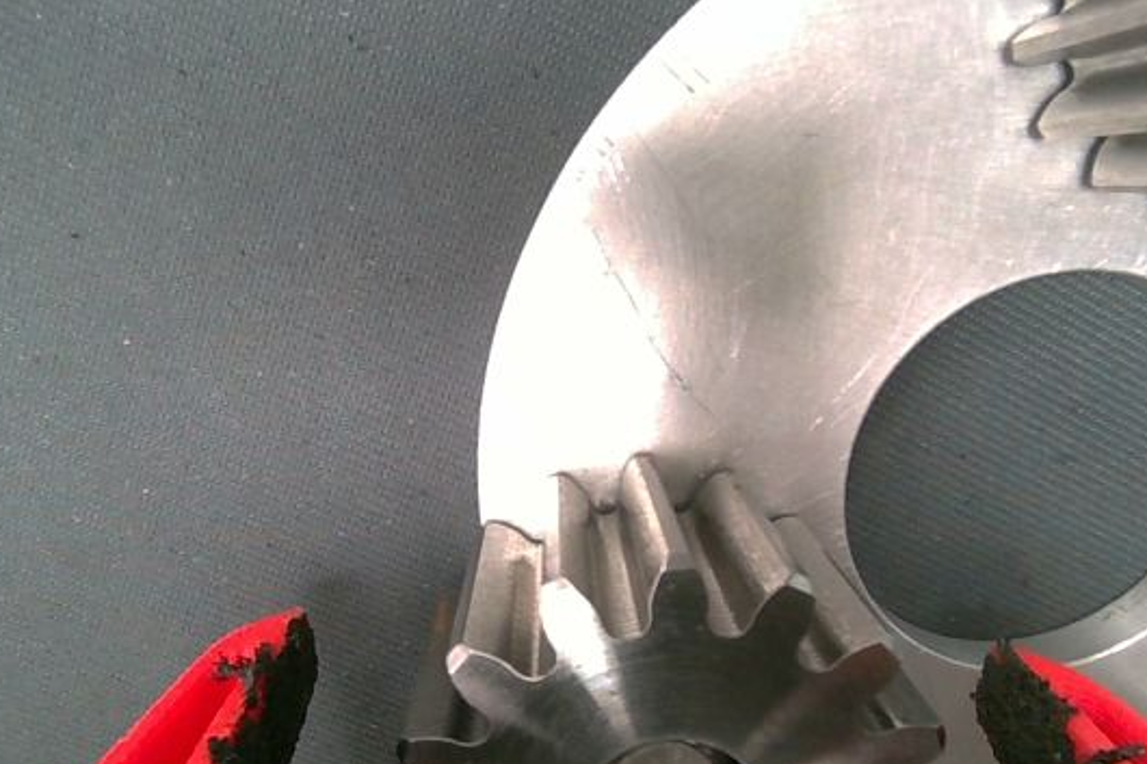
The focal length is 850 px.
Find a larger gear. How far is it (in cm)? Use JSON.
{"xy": [678, 745], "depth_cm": 8.1}
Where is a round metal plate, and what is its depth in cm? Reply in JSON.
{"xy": [812, 176], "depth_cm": 9.1}
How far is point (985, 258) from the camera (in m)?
0.094
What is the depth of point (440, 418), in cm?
10.5
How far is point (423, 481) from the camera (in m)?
0.107
